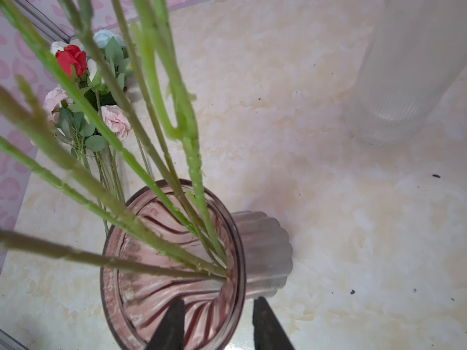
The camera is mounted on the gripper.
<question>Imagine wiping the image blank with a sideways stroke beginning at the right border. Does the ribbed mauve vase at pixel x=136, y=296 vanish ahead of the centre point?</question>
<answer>no</answer>
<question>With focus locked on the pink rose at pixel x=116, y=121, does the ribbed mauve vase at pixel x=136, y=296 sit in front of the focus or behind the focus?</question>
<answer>in front of the focus</answer>
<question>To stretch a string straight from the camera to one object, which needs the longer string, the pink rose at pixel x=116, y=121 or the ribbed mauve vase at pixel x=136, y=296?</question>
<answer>the pink rose</answer>
